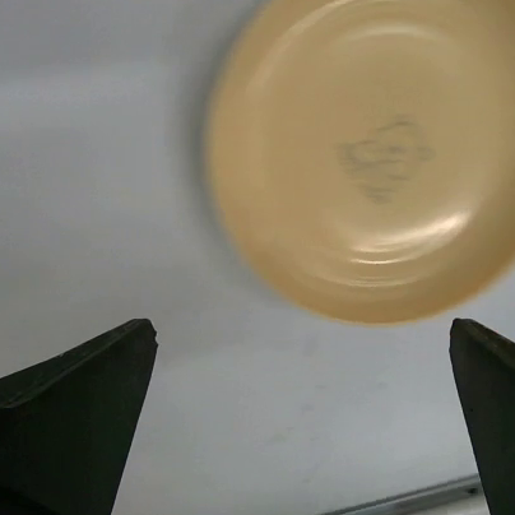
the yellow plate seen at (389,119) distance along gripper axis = 15 cm
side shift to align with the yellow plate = 4 cm right
